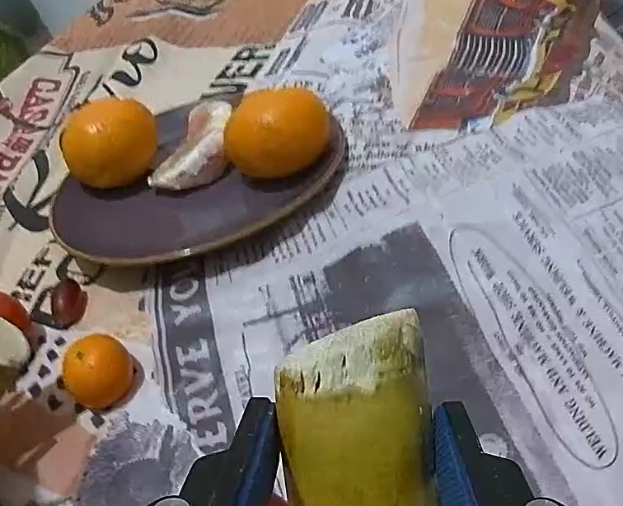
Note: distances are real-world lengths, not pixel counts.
Measured point to point, the spot at column 12, row 467 and the spot at column 127, row 269 are 5.2 in apart.
The depth of the spot at column 581, row 96 is 12.1 in.
Of the spot at column 127, row 269 and the spot at column 503, row 295, the one sitting further away is the spot at column 127, row 269.
The z-distance from the camera to the spot at column 501, row 405 is 7.1 in.
The spot at column 354, row 347 lies at roughly 4.2 in from the camera.
The spot at column 465, row 278 has a depth from the camera of 8.9 in.
